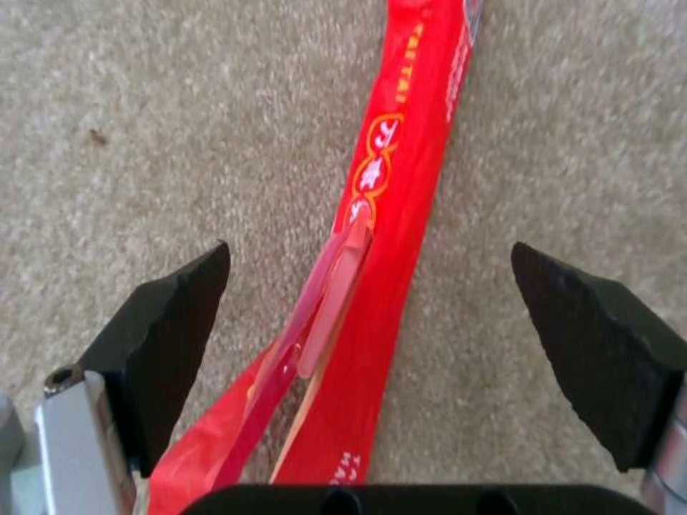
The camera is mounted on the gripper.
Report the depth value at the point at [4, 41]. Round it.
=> 19cm
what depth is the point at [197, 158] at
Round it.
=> 16cm
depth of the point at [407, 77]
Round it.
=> 14cm
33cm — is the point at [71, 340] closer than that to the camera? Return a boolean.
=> true
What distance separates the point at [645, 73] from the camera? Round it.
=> 14cm
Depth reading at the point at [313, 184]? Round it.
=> 15cm
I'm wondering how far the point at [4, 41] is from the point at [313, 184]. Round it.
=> 19cm
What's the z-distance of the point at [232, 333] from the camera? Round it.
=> 15cm
